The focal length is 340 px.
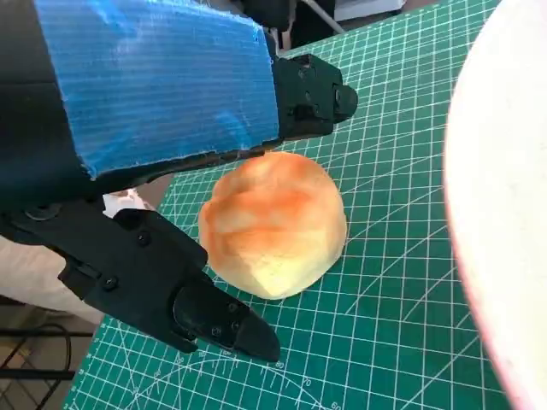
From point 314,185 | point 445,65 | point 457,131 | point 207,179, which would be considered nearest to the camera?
point 457,131

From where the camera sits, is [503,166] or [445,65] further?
[445,65]

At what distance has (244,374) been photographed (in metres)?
0.160

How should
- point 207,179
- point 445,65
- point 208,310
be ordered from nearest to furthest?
point 208,310 → point 445,65 → point 207,179

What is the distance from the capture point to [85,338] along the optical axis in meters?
1.086

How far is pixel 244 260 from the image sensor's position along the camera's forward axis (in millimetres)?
147

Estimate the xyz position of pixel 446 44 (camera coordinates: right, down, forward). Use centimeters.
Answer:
(11.3, -10.5, 21.5)

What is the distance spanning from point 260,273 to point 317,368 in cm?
4.8

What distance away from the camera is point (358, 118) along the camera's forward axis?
21.7 centimetres

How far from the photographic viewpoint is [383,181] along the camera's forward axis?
0.597 ft

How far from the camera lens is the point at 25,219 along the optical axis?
2.59 inches

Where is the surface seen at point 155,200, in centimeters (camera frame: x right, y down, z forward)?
(-9.8, -0.6, 28.2)

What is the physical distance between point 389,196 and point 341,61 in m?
0.138

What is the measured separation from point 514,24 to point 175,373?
0.198m

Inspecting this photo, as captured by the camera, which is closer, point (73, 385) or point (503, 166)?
point (503, 166)

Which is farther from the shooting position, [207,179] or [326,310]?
[207,179]

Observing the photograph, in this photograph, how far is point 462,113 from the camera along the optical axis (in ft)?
0.212

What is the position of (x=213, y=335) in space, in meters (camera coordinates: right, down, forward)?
(-0.017, 0.036, 0.095)

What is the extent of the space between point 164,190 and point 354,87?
0.566 feet

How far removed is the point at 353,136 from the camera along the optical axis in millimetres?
211

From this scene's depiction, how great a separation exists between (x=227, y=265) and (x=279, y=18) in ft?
3.289

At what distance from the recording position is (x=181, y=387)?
173mm

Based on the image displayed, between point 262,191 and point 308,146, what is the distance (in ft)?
0.279
